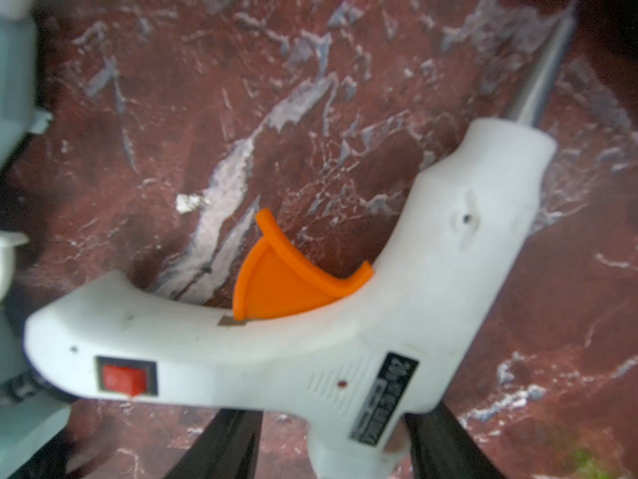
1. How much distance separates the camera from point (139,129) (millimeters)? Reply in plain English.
From the viewpoint of this photo, point (139,129) is 83 mm away.
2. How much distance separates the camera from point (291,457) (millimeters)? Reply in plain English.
From the viewpoint of this photo, point (291,457) is 109 mm away.
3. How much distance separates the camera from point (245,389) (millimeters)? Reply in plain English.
From the viewpoint of this photo, point (245,389) is 72 mm away.
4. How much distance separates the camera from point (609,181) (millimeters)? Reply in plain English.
From the viewpoint of this photo, point (609,181) is 74 mm away.
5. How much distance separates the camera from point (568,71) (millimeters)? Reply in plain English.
From the viewpoint of this photo, point (568,71) is 69 mm away.
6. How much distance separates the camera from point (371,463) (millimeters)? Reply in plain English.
From the viewpoint of this photo, point (371,463) is 79 mm away.
